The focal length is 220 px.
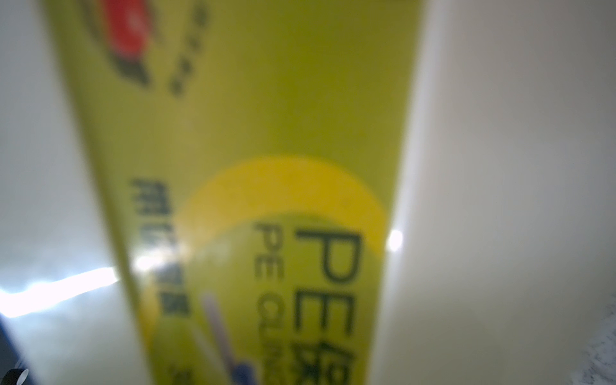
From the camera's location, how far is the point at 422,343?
52mm

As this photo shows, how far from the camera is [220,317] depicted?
0.214ft

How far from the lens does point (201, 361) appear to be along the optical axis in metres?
0.060

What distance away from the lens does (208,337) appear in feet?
0.202

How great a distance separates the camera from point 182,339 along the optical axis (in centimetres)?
5.9

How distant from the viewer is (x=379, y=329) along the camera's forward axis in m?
0.050

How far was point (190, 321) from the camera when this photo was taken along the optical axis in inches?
2.46
